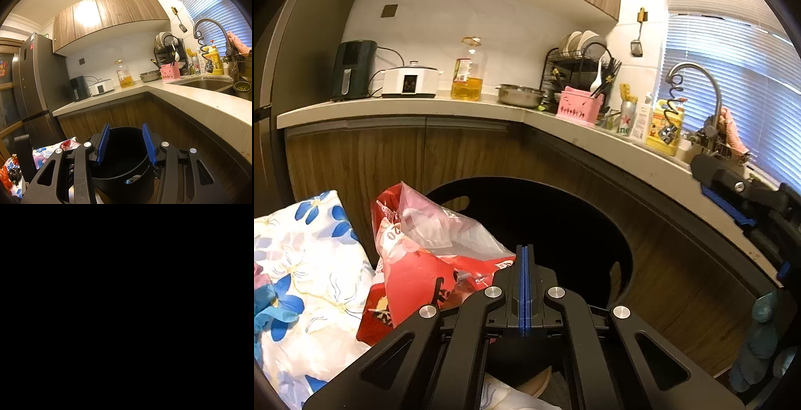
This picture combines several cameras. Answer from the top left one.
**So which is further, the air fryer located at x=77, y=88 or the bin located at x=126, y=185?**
air fryer

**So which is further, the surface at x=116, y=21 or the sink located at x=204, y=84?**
surface at x=116, y=21

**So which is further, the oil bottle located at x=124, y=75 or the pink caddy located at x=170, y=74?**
oil bottle

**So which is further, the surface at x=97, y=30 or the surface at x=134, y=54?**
surface at x=134, y=54

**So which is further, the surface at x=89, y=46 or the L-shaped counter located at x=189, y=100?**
surface at x=89, y=46

